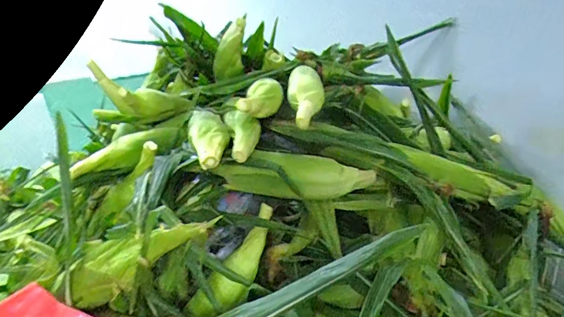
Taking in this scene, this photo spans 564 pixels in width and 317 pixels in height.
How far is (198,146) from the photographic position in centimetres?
50.2

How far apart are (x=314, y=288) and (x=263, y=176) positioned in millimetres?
197

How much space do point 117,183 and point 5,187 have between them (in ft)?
1.23

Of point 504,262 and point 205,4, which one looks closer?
point 504,262

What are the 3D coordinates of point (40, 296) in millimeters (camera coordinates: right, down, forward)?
(-312, 178, 506)

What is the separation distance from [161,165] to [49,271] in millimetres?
215

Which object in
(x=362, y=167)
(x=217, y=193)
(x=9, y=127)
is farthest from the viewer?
(x=9, y=127)

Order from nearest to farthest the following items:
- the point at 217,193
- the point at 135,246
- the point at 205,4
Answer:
the point at 135,246 → the point at 217,193 → the point at 205,4

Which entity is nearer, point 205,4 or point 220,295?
point 220,295

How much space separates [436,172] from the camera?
60.8 cm

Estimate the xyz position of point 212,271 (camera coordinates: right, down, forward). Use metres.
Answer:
(-0.087, 0.141, 0.490)

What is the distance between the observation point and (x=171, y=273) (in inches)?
21.36

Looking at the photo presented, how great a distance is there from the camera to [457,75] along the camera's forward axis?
1.00 metres

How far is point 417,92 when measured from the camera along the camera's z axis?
0.68 meters

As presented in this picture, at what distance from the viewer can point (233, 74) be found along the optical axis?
2.692 ft

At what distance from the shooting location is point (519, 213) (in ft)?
1.97

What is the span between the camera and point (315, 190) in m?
0.57

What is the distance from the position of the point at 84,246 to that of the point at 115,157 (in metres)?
0.14

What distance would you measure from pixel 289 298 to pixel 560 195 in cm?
51.6

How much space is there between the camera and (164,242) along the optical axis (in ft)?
1.48

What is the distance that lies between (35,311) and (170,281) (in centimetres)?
16.7

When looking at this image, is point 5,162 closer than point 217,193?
No

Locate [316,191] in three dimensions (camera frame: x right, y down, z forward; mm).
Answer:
(51, 48, 575)
